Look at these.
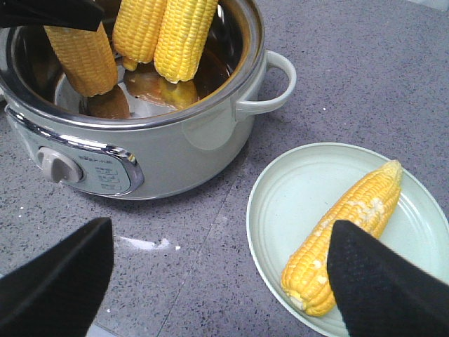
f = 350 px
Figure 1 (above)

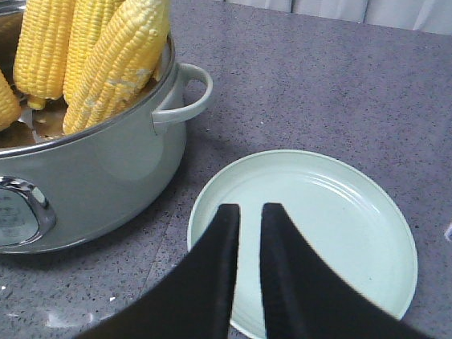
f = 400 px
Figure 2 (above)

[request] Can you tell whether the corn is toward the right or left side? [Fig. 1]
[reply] Left
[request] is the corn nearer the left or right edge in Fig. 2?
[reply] Left
